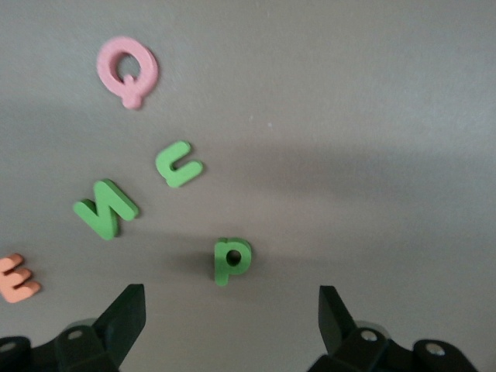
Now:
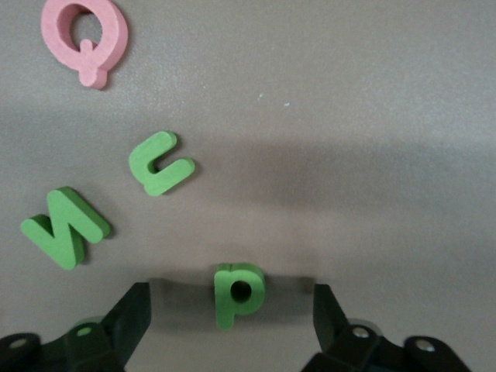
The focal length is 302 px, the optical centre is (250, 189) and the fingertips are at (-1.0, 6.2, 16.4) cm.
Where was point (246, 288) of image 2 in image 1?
[237, 255]
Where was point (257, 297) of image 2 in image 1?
[245, 262]
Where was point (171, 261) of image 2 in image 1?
[183, 235]
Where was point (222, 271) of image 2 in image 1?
[220, 243]
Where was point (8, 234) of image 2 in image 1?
[62, 212]
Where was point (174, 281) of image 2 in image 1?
[185, 250]
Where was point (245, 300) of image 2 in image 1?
[236, 263]
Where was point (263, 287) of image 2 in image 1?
[250, 255]
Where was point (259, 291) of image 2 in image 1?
[246, 257]
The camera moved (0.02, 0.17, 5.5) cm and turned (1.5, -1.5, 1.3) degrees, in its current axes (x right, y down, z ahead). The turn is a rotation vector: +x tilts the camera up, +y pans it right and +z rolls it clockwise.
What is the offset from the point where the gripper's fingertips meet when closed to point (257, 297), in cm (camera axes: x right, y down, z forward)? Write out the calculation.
Same point in image 1: (245, 262)
Lens distortion: small
With the camera's turn undone = (245, 262) rotated by (-1.5, 1.5, -1.3) degrees = (255, 270)
Disparity in y = 270 - 297 = -27 px
Pixels from centre = 270 - 189 = 81 px
Depth = (focal length · move down - pixels from centre · move ahead) / disparity = (302 · 0.17 - 81 · 5.5) / (-27) = (51.34 - 445.5) / (-27) = -394.16 / (-27) = 14.6 cm
Right of the camera = (x - centre x) · depth / focal length = (257 - 250) · 14.6 / 302 = 0.3 cm
Down from the camera = (y - centre y) · depth / focal length = (297 - 189) · 14.6 / 302 = 5.2 cm
From the fingertips = (right, down, depth) - fingertips = (0.3, 5.2, 14.6) - (-1.0, 6.2, 16.4) = (1.3, -1.0, -1.8) cm
Is that point where the fingertips would close? maybe
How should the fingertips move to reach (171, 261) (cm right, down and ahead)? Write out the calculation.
Same point in image 1: (183, 235)
Lens distortion: small
With the camera's turn undone = (183, 235) rotated by (-1.5, 1.5, -1.3) degrees = (192, 244)
Disparity in x = 192 - 171 = 21 px
Pixels from centre = 192 - 250 = -58 px
Depth = (focal length · move right - pixels from centre · move ahead) / disparity = (302 · 0.02 - (-58) · 5.5) / 21 = (6.04 - (-319)) / 21 = 325.04 / 21 = 15.5 cm
Right of the camera = (x - centre x) · depth / focal length = (171 - 250) · 15.5 / 302 = -4.1 cm
Down from the camera = (y - centre y) · depth / focal length = (261 - 189) · 15.5 / 302 = 3.7 cm
From the fingertips = (right, down, depth) - fingertips = (-4.1, 3.7, 15.5) - (-1.0, 6.2, 16.4) = (-3.1, -2.5, -0.9) cm
Is that point where the fingertips would close? no
